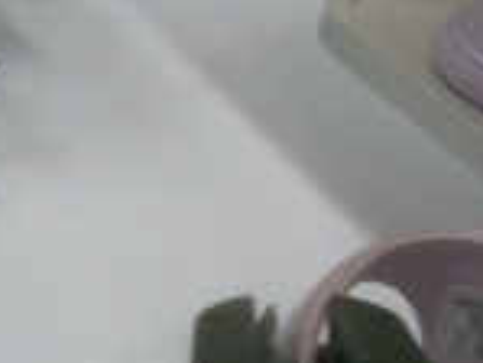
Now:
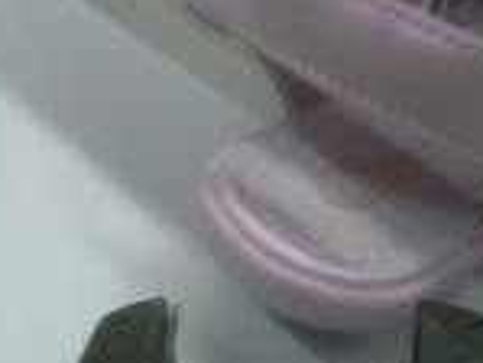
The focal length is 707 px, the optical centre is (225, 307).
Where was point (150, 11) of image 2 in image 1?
[404, 74]
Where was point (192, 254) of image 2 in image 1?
hidden
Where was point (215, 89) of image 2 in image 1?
[461, 155]
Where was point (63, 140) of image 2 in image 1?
[321, 192]
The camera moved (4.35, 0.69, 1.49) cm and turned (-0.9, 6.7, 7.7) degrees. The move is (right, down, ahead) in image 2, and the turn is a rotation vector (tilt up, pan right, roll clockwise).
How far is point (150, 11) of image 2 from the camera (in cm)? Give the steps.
Same point in image 1: (404, 74)
Lens distortion: small
Without the rotation = (404, 74) rotated by (0.9, -6.7, -7.7) degrees = (286, 50)
Parallax in x = 286 - 150 = 136 px
Pixels from centre = 286 - 225 = 61 px
Depth = (focal length · move right - pixels from centre · move ahead) / parallax = (707 · 4.35 - 61 · 1.49) / 136 = (3075.45 - 90.89) / 136 = 2984.56 / 136 = 21.9 cm
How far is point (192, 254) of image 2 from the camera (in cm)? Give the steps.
Same point in image 1: hidden, so can't triangulate
Depth ≈ 17.3 cm
